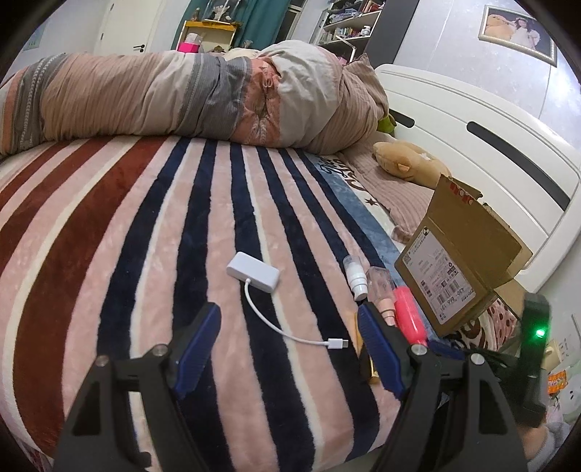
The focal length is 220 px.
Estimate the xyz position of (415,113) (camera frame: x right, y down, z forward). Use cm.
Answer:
(62.2, -65.7, 82.8)

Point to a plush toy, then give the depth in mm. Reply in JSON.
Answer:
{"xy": [407, 159], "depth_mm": 493}

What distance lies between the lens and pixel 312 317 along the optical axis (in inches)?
8.64

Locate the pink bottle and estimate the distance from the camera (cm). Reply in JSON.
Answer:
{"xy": [410, 316], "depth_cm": 24.0}

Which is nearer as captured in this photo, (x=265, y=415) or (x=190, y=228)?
(x=265, y=415)

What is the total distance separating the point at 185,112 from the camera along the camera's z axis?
412 mm

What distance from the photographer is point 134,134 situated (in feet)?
1.349

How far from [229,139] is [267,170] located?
0.587ft

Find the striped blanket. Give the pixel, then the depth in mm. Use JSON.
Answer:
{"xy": [145, 235], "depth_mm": 220}

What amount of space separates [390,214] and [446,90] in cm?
84.4

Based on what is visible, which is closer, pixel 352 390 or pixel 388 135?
pixel 352 390

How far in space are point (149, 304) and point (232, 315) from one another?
7.8 cm

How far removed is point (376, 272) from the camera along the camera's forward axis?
27.9 centimetres

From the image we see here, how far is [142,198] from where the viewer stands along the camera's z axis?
0.869ft

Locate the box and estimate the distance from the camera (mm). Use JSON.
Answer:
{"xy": [461, 261], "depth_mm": 222}

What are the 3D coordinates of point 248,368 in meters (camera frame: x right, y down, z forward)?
(-0.034, 0.099, 0.159)

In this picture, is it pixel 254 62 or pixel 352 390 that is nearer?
pixel 352 390

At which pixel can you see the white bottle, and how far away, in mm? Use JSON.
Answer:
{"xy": [356, 278], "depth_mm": 267}

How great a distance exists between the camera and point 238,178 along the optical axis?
0.398m

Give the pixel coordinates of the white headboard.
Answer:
[490, 137]

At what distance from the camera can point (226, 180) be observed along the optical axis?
0.379 m

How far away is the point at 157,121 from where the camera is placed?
0.396 m

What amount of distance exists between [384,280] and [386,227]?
8.07 inches
